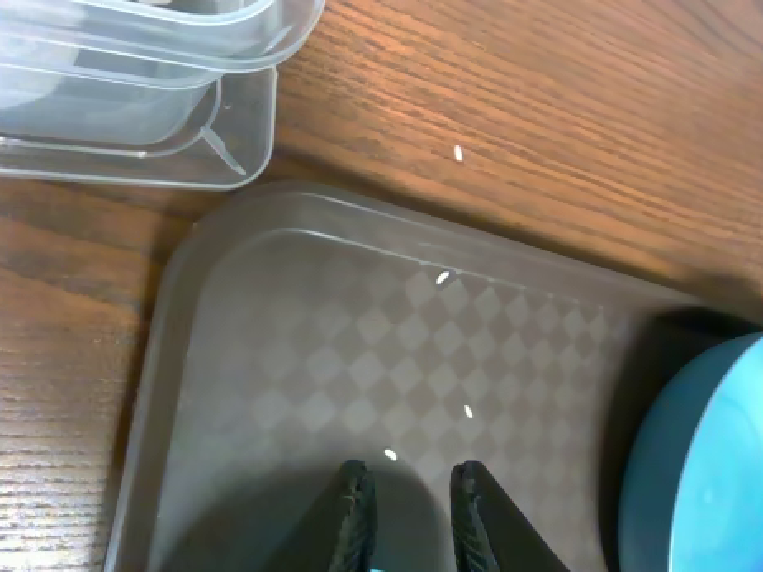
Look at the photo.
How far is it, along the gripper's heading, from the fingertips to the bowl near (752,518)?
roughly 16.6 cm
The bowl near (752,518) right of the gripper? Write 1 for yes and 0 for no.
1
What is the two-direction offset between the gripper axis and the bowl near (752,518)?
right by 21.4 cm / down by 19.5 cm
